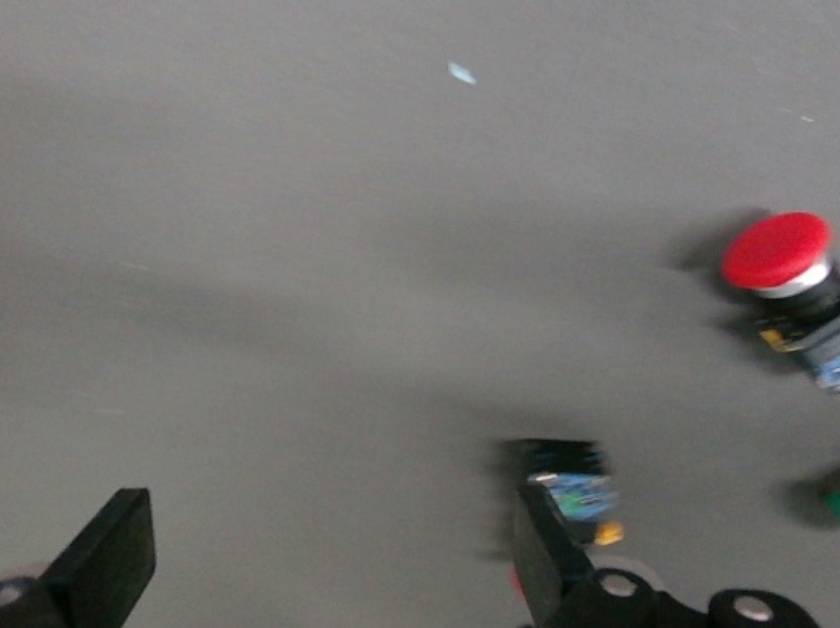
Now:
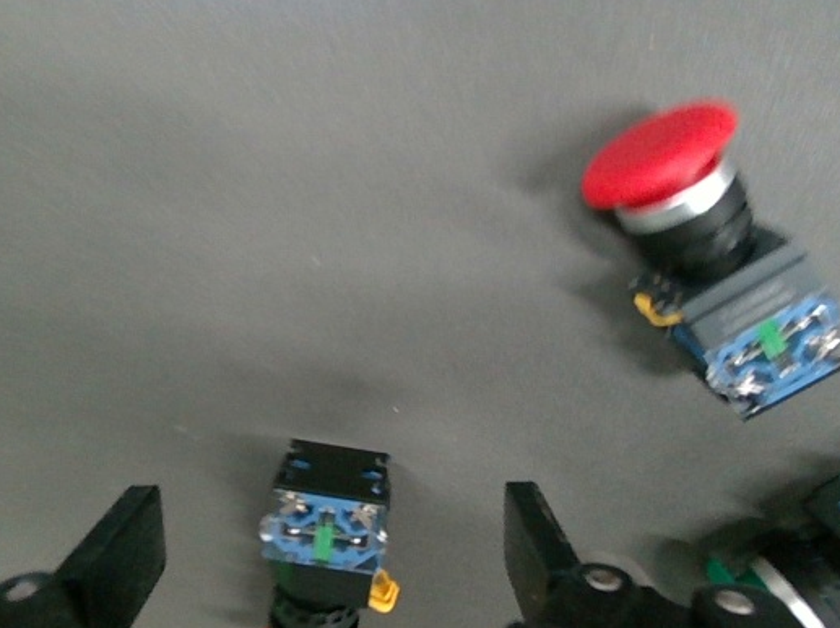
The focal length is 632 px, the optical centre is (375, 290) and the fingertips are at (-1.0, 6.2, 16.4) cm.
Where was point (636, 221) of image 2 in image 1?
[764, 292]
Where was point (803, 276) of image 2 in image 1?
out of view
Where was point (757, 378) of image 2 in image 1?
out of view
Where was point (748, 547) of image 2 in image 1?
out of view
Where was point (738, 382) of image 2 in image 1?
out of view
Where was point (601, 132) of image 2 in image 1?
[731, 227]
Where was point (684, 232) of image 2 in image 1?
[800, 299]
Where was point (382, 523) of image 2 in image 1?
[611, 486]
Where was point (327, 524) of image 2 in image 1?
[572, 492]
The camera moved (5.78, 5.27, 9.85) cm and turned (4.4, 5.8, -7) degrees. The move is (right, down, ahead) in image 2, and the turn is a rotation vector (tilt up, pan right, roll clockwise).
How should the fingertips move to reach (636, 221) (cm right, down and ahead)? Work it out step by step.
Same point in image 1: (764, 292)
Lens distortion: small
Without the rotation = (764, 292) rotated by (-4.4, -5.8, 7) degrees = (677, 381)
Parallax in y = 381 - 221 = 160 px
Pixels from centre = 381 - 290 = 91 px
Depth = (focal length * move down - pixels from centre * move ahead) / parallax = (632 * 5.27 - 91 * 9.85) / 160 = (3330.64 - 896.35) / 160 = 2434.29 / 160 = 15.2 cm
Right of the camera = (x - centre x) * depth / focal length = (636 - 375) * 15.2 / 632 = 6.3 cm
Down from the camera = (y - centre y) * depth / focal length = (221 - 290) * 15.2 / 632 = -1.7 cm
Offset = (right, down, depth) - fingertips = (6.3, -1.7, 15.2) - (-1.0, 6.2, 16.4) = (7.3, -7.9, -1.2) cm
Between the fingers? no
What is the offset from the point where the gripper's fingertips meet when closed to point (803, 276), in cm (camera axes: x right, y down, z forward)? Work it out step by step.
Same point in image 1: out of view, so can't triangulate
Depth by eye ~ 14.9 cm
Right of the camera = (x - centre x) * depth / focal length = (803 - 375) * 14.9 / 632 = 10.1 cm
Down from the camera = (y - centre y) * depth / focal length = (276 - 290) * 14.9 / 632 = -0.3 cm
Offset = (right, down, depth) - fingertips = (10.1, -0.3, 14.9) - (-1.0, 6.2, 16.4) = (11.1, -6.5, -1.5) cm
Between the fingers? no
